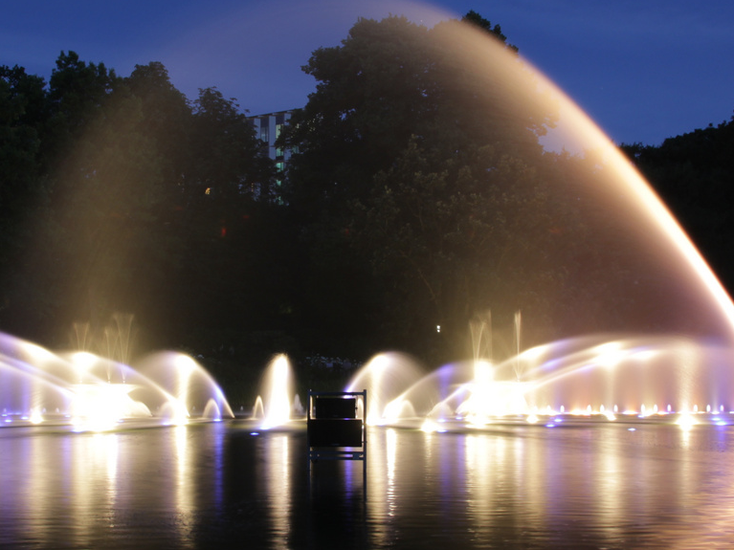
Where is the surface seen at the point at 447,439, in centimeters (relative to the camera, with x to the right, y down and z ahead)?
(198, 406, 3317)

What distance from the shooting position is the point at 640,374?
72.1m

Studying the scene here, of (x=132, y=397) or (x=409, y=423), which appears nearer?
(x=409, y=423)

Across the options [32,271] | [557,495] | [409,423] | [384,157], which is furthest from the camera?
[384,157]

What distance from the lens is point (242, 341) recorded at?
75795mm

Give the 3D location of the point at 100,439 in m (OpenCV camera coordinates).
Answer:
(-6.56, 4.04, 32.69)

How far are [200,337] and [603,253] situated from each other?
22753mm

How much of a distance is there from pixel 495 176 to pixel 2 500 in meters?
53.5

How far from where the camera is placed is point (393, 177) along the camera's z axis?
69.6m

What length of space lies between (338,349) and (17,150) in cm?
2556

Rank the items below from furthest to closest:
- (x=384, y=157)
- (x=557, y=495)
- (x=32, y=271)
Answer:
(x=384, y=157) → (x=32, y=271) → (x=557, y=495)

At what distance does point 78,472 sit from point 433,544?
10469 millimetres

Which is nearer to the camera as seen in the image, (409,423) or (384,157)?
(409,423)

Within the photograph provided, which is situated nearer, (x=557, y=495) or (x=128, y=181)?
(x=557, y=495)

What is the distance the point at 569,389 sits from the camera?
68166mm

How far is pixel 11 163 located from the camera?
58568mm

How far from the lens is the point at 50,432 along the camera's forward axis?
36407 mm

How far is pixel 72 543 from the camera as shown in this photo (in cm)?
1262

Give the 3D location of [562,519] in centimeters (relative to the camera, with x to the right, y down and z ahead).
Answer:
(216, 272, 1494)

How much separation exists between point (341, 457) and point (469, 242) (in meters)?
40.4

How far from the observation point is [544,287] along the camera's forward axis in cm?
6712

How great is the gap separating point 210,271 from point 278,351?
808cm

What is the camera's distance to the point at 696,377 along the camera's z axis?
2815 inches
